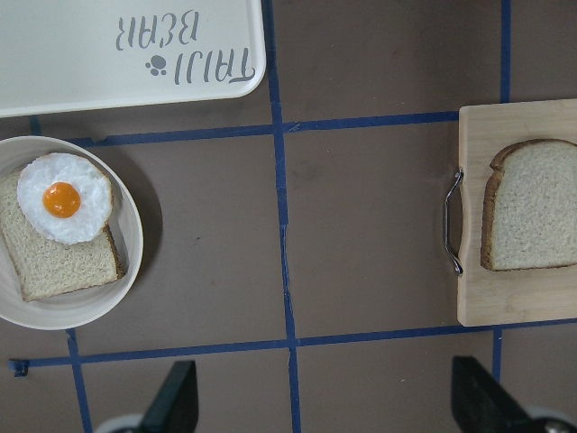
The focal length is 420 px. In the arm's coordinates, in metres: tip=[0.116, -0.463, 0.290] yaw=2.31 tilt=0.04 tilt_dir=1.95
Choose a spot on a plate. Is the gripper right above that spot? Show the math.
Plate: pixel (68, 310)
Going straight down, the gripper lands at: (293, 236)
Gap right in the image ≈ -0.240 m
Gap up in the image ≈ -0.071 m
Image right, in the arm's axes = (cos(yaw), sin(yaw)) = (cos(2.31), sin(2.31)) = (-0.674, 0.739)
Image up, in the arm's axes = (-sin(yaw), cos(yaw)) = (-0.739, -0.674)
Move = gap right × image right + gap up × image up = -0.240 × (-0.674, 0.739) + (-0.071) × (-0.739, -0.674) = (0.214, -0.130) m
Target = tip + move = (0.116, -0.463) + (0.214, -0.130) = (0.330, -0.593) m
Length of the move = √(0.214² + (-0.130)²) = 0.250 m
Lined up (within 0.02 m)? 0.250 ≥ 0.02, so no
